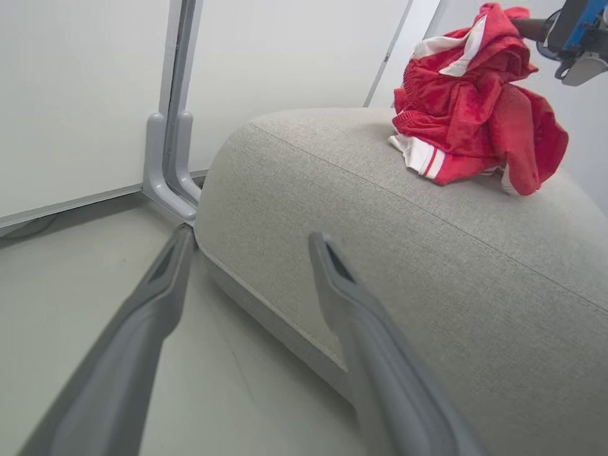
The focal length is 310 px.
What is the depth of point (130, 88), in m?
0.57
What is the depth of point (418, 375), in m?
0.06
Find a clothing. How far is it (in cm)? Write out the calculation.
Position in the image: (463, 107)
Edges: (402, 84), (550, 105)
Span in the image = sqrt((550 - 402)^2 + (105 - 84)^2) = 149 px
Physical span ≈ 16.4 cm
Distance from the camera = focal length * physical span / span in the image = 310 * 16.4 / 149 = 34.1 cm
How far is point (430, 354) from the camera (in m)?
0.31
